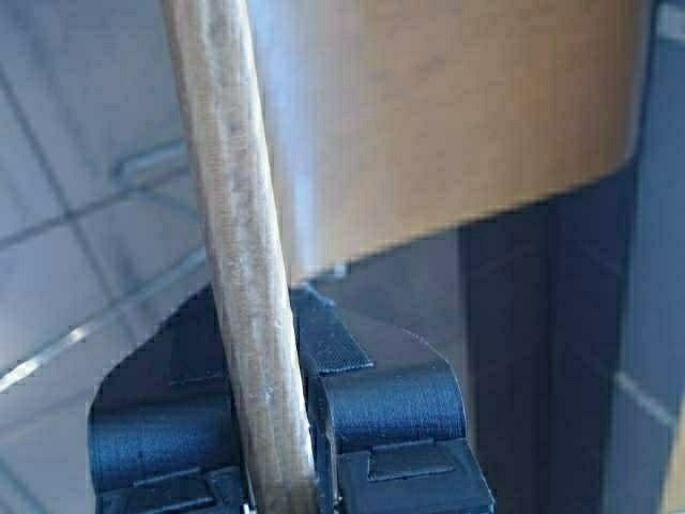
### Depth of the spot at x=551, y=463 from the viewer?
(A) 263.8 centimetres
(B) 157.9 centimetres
(B) 157.9 centimetres

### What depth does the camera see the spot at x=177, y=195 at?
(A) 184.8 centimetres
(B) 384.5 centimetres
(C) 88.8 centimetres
(C) 88.8 centimetres

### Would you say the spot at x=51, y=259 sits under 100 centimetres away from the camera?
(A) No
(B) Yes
(B) Yes

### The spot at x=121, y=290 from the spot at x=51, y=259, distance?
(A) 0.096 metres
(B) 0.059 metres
(A) 0.096 metres

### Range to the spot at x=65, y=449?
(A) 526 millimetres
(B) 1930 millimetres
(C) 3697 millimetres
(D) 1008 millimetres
(D) 1008 millimetres

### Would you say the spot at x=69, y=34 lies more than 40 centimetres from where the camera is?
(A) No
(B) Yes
(B) Yes

